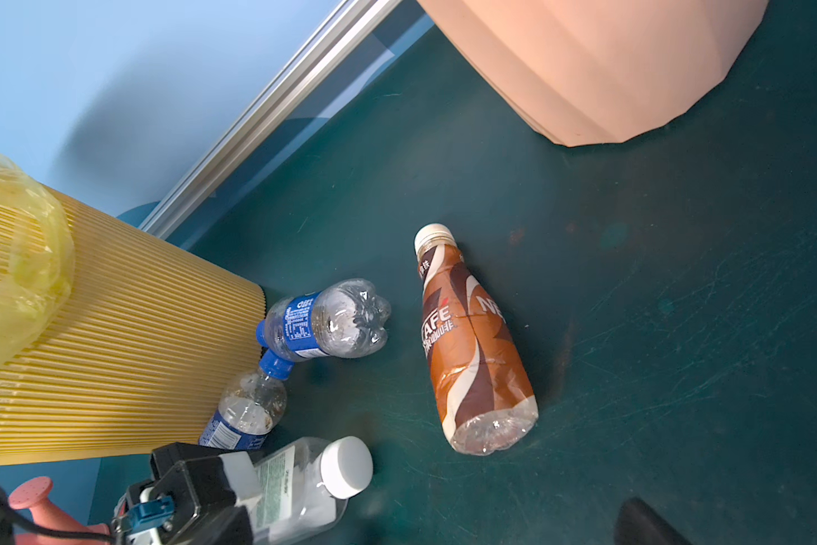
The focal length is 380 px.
**Question:** What depth direction, closer to the camera or farther from it, takes the white-cap bottle at (x=311, y=477) to the brown bottle at (x=486, y=399)?
Options: farther | closer
**Answer:** closer

**Question:** Which sideways direction should the gripper take to line up with the brown bottle at (x=486, y=399)?
Options: left | right
**Answer:** right

**Question:** To line up with the white-cap bottle at (x=311, y=477), should the gripper slide right or left?
Options: left | right
**Answer:** left

